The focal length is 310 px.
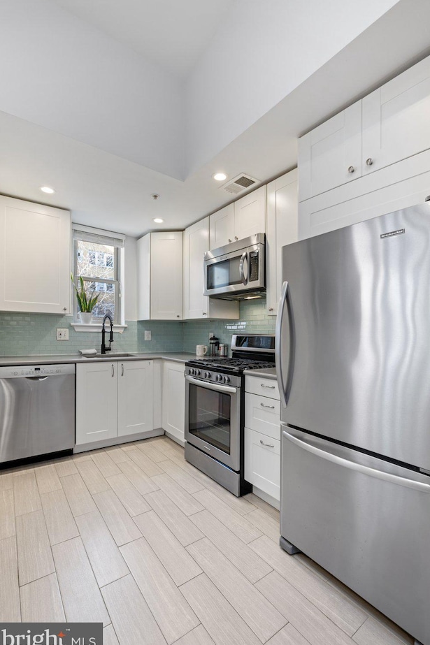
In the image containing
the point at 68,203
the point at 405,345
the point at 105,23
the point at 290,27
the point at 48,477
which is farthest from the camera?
the point at 68,203

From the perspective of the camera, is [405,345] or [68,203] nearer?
[405,345]

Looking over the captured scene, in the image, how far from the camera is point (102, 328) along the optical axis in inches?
144

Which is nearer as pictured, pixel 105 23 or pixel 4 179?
pixel 105 23

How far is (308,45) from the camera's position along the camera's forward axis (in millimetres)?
1532

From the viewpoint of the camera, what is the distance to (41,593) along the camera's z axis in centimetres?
142

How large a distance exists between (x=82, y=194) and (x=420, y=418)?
3.06 meters

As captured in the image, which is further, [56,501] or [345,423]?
[56,501]

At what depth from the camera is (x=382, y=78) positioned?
5.07ft

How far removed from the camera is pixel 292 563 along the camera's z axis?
5.32 feet

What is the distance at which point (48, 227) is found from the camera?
3134mm

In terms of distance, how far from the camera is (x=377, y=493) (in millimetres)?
1252

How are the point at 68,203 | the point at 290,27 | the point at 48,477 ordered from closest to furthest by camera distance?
the point at 290,27 < the point at 48,477 < the point at 68,203

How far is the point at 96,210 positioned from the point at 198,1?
1.93 metres

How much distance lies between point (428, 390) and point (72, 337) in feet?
11.1

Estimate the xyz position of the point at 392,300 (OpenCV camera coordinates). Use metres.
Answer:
(0.70, -0.09, 1.21)

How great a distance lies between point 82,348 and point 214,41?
121 inches

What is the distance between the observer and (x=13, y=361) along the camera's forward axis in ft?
8.82

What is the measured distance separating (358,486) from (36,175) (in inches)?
121

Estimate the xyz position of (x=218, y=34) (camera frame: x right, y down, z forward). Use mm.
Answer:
(25, -1960, 2111)

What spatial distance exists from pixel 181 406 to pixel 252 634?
196 cm

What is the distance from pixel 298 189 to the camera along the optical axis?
193cm

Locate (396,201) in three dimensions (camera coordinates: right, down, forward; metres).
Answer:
(0.87, -0.58, 1.48)
